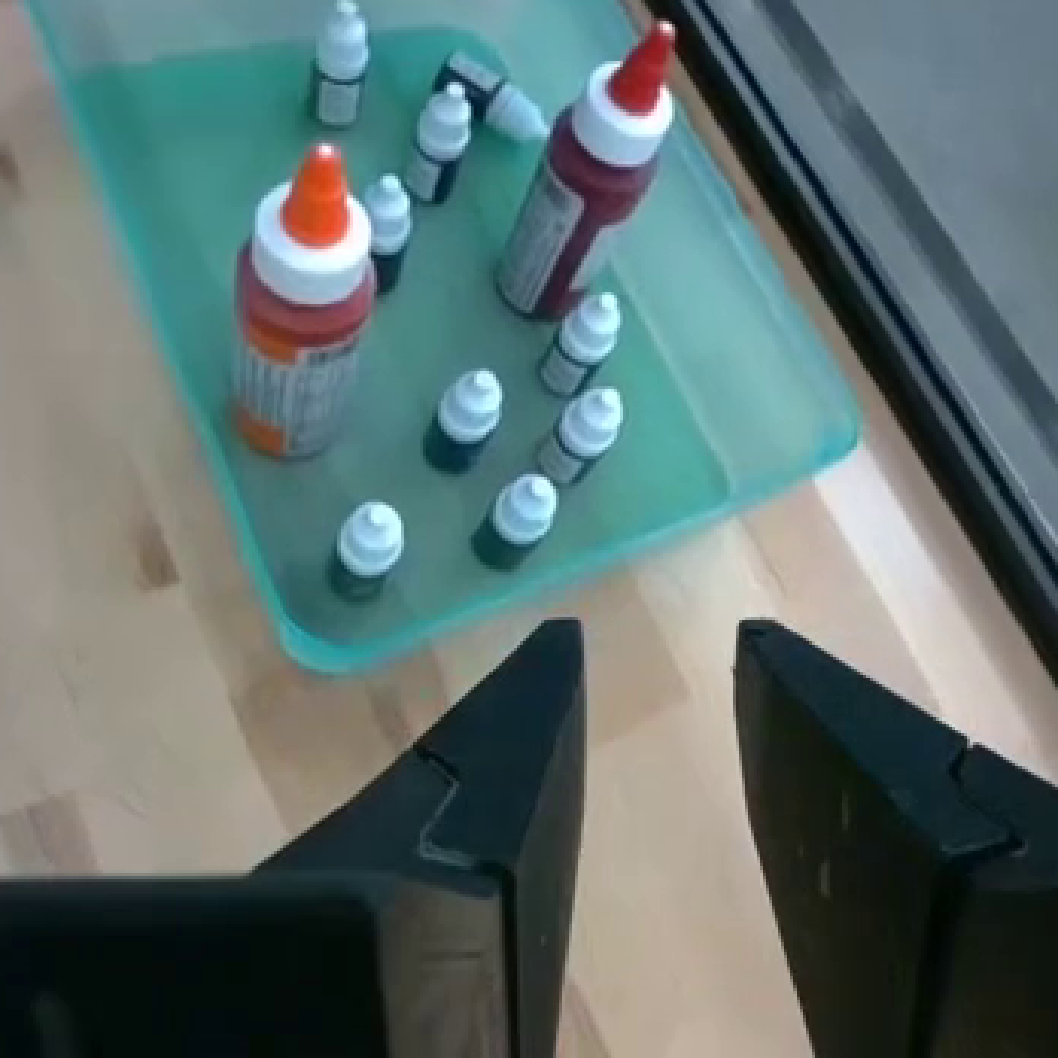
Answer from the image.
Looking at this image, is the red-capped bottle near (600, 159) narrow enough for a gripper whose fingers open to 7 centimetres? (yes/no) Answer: yes
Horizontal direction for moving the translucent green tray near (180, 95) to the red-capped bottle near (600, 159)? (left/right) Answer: right
